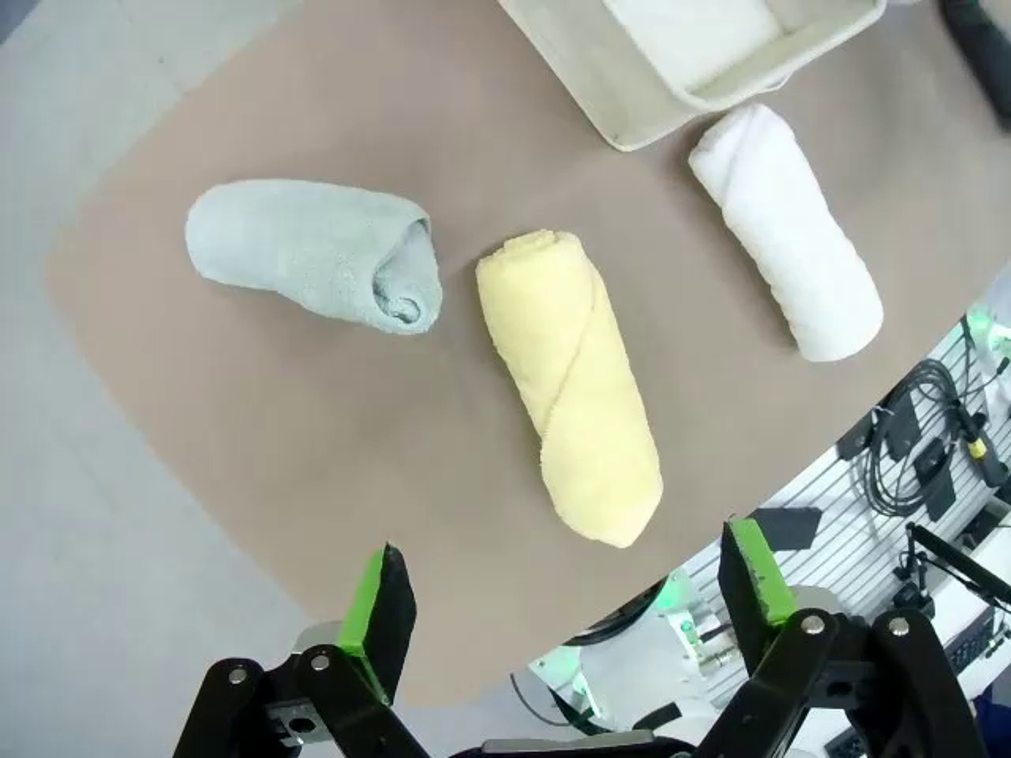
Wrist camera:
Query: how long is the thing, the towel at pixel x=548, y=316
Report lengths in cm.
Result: Approx. 23.7 centimetres.
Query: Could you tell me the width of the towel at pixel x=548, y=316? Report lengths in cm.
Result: Approx. 8.0 centimetres.
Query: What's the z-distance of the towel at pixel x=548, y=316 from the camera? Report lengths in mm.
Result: Approx. 373 millimetres.
